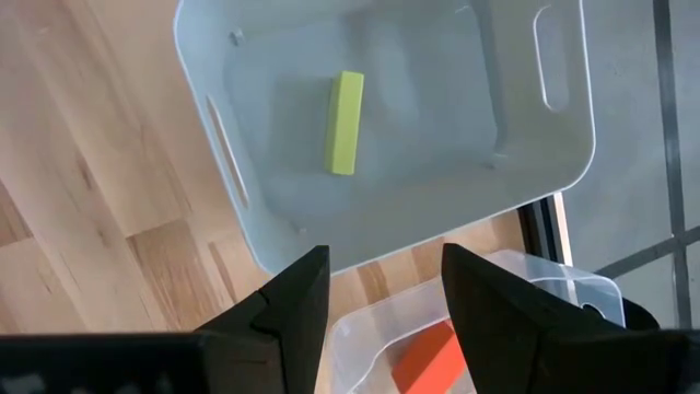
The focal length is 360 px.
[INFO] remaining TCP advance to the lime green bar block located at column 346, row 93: 127 millimeters.
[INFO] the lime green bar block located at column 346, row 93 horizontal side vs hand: Left.
